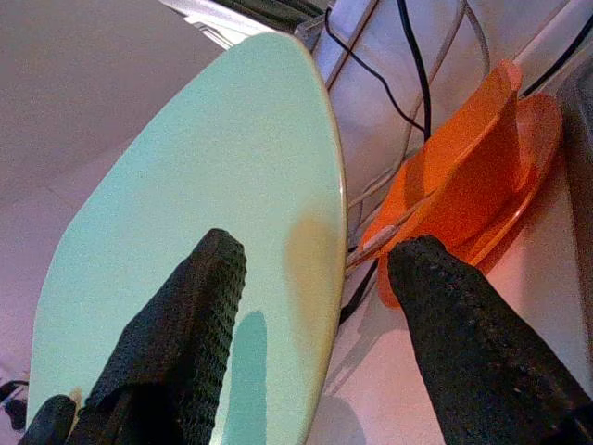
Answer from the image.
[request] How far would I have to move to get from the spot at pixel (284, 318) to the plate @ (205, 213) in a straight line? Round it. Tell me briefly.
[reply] It comes to 0.08 m.
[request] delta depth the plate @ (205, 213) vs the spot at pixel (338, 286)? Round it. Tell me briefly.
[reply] Estimated 0.08 m.
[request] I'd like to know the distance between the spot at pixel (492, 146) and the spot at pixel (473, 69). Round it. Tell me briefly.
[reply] Just about 0.23 m.
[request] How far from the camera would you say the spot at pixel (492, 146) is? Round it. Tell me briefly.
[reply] The depth is 0.24 m.
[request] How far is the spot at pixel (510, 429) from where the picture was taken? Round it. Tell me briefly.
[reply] About 0.06 m from the camera.
